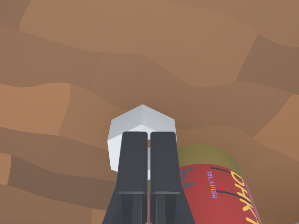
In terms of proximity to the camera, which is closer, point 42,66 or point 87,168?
point 42,66

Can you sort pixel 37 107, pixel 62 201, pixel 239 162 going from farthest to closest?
1. pixel 62 201
2. pixel 239 162
3. pixel 37 107

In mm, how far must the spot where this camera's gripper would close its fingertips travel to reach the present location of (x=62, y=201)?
92

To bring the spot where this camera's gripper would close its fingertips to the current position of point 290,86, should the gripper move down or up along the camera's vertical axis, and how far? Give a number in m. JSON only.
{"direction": "up", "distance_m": 0.027}

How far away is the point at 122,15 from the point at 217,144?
84 millimetres

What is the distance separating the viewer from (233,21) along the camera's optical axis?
0.113 meters

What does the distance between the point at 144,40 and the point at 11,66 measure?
6.2 cm

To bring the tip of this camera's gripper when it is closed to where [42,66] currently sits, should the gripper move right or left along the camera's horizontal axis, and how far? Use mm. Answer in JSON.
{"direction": "left", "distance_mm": 49}

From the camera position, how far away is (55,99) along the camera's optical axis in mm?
134

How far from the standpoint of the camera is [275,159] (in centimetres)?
15.6

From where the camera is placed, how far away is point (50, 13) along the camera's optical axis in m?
0.112

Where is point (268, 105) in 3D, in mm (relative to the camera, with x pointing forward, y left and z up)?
(136, -59, 3)

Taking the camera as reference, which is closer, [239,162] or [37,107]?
[37,107]

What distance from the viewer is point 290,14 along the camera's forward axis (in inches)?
4.39

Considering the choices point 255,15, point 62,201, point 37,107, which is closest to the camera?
point 255,15

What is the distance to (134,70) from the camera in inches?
4.95

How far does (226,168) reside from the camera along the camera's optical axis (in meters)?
0.138

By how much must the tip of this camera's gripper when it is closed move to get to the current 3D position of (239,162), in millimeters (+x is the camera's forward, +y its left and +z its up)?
(38, -51, -14)

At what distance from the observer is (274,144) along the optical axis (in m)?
0.150

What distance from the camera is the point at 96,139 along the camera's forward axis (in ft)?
0.486

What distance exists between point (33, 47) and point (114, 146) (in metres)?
0.057

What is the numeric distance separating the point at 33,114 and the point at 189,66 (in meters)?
0.082

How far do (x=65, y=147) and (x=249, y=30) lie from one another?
110mm

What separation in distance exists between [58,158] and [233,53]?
109 mm

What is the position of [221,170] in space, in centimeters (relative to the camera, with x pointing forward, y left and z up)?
(13.6, -3.6, -2.9)

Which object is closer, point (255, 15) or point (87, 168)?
point (255, 15)

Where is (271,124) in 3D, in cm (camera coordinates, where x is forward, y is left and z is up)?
(14.2, -6.3, -0.6)
